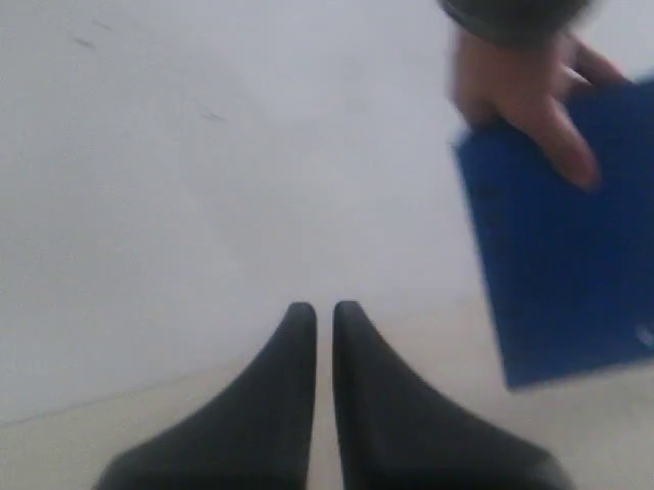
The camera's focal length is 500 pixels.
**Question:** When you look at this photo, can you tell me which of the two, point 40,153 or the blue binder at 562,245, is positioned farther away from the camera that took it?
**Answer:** Point 40,153

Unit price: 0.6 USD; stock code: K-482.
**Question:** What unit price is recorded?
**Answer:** The recorded unit price is 0.6 USD.

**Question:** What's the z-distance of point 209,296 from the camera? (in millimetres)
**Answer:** 635 mm

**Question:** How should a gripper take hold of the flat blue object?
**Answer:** It should close gently on a free edge of the object, keeping clear of the person's fingers.

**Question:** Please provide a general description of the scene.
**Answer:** A person's hand, entering from the upper right, holds a flat, dark blue object with straight edges. The background is a pale, plain expanse above a light-coloured surface, and two dark gripper fingers extend upwards from the bottom of the view. The image is somewhat blurred.

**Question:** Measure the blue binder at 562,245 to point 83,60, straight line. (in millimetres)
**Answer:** 464 mm

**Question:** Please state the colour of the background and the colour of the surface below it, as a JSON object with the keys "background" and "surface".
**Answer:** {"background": "white", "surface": "beige"}

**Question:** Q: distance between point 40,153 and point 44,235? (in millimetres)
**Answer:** 89 mm

